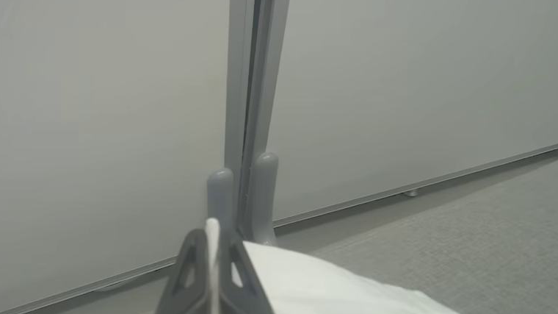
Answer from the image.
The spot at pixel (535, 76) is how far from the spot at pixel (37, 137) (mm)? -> 936 millimeters.
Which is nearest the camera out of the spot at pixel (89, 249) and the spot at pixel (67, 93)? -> The spot at pixel (67, 93).
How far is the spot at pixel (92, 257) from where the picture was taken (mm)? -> 473 millimeters.
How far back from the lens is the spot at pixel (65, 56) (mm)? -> 327 millimeters.
